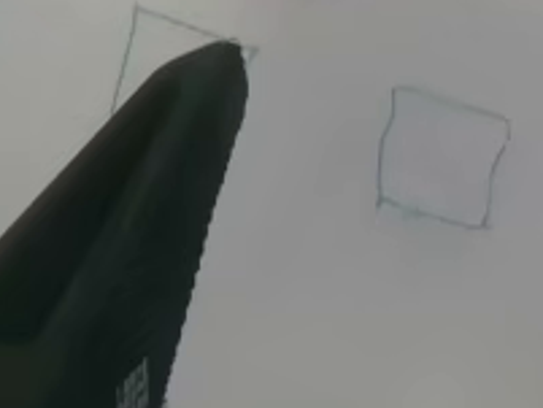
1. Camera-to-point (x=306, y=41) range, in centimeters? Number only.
36.3
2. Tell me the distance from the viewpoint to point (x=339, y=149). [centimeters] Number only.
36.5
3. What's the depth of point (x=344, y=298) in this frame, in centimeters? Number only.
37.2
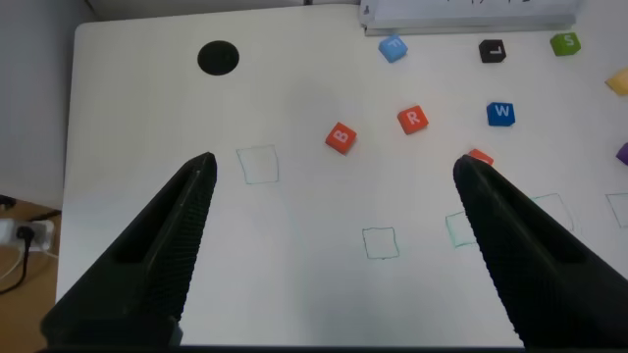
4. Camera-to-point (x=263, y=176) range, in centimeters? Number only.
40.9
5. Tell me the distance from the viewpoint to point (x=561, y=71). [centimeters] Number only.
48.1
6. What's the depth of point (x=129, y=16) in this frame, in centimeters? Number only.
49.7
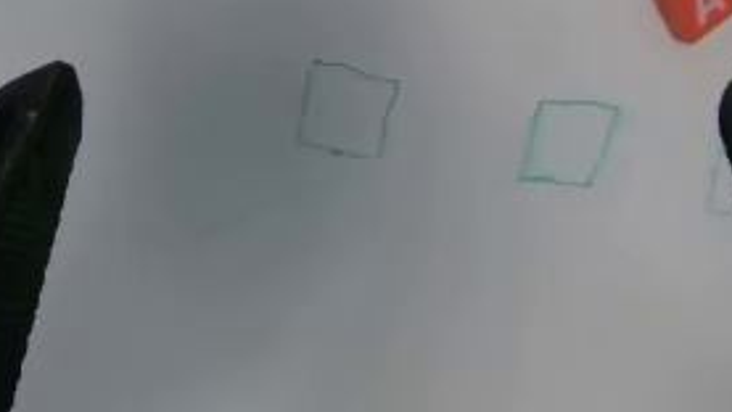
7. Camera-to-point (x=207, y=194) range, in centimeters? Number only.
36.5
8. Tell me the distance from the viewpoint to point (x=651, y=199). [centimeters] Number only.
43.6
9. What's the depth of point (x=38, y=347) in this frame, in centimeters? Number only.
36.8
